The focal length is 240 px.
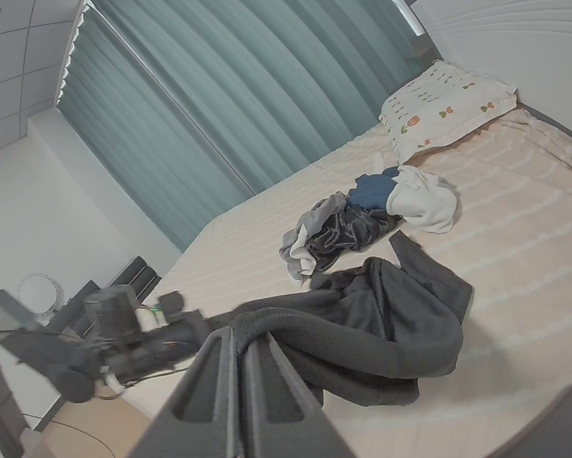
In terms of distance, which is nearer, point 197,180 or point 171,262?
point 197,180

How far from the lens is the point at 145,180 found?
2493 mm

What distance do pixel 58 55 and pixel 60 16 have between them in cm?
56.3

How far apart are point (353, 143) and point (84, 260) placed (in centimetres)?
322.2

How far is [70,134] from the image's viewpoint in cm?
220.7

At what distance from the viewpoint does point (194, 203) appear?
8.219 feet

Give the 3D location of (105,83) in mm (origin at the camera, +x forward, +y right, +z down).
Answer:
(1747, -1804, -1497)

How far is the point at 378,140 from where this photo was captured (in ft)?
3.527

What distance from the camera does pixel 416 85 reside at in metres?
0.964

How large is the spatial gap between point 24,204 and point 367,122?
3.850m

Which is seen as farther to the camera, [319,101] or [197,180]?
[197,180]

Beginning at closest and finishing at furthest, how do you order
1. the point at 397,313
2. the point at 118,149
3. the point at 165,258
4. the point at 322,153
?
the point at 397,313, the point at 322,153, the point at 118,149, the point at 165,258

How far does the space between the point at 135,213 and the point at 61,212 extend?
3.367ft

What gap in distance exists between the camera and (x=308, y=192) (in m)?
1.162

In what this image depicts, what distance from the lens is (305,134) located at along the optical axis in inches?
68.49

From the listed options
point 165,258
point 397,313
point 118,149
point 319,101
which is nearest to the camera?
point 397,313

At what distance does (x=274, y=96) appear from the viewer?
62.94 inches

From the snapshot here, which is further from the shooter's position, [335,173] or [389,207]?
[335,173]

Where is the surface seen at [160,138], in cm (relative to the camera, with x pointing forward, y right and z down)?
(205.6, -122.3, -89.8)

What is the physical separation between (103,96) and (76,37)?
0.776 m

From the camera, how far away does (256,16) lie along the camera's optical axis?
1.242 metres

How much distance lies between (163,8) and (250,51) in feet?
2.722

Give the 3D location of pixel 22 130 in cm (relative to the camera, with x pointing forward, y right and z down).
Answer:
(177.8, -340.7, -124.7)
